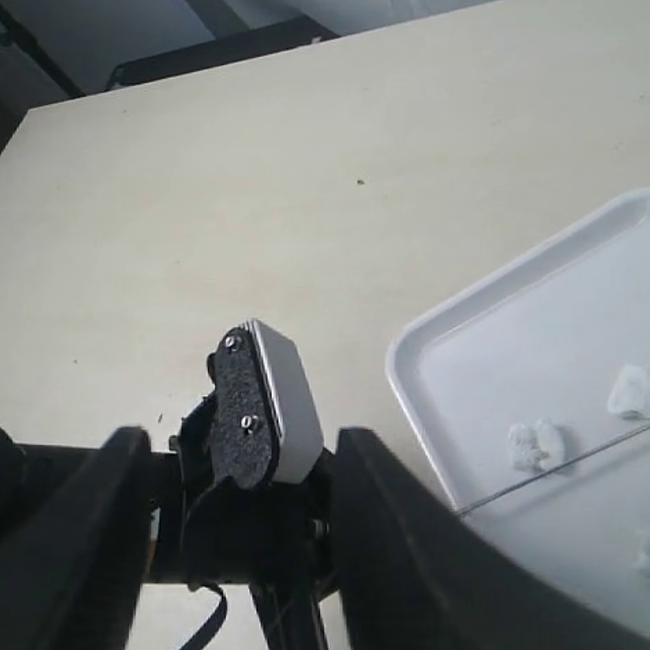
how much to move the arm left or right and up or down so it lines up with the metal skewer
A: 0.13 m right / 0.15 m down
B: 0.13 m left / 0.15 m up
C: 0.13 m right / 0.15 m up
D: 0.13 m left / 0.15 m down
A
How far does the arm still need to advance before the fingertips are even with the metal skewer?
A: 0.41 m
B: 0.19 m
C: 0.87 m
B
